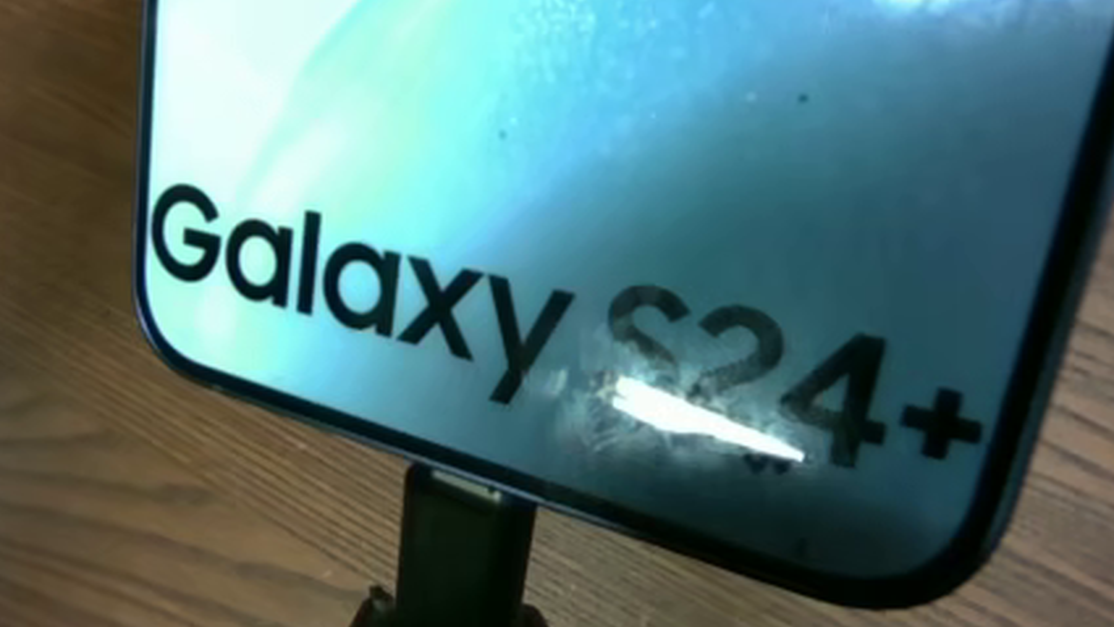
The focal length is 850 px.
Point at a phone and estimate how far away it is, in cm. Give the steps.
Position in the image: (630, 153)
Edge pixels: (137, 236), (1096, 236)
Span in the image = 1096 - 137 = 959 px
Real span ~ 7.3 cm
Distance = focal length * real span / span in the image = 850 * 7.3 / 959 = 6.5 cm
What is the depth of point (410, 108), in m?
0.07
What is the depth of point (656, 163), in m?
0.06
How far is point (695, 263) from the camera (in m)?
0.06
